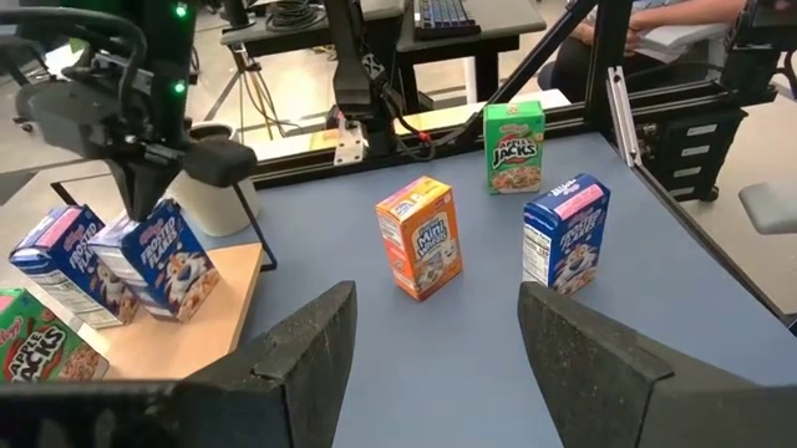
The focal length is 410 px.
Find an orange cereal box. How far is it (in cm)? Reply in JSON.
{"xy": [416, 213], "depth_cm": 39.6}
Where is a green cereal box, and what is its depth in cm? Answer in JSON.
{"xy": [516, 118], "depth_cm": 50.2}
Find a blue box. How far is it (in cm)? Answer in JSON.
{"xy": [565, 213], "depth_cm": 35.5}
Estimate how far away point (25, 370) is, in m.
0.327
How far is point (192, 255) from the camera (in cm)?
45.0
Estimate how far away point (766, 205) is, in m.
0.627
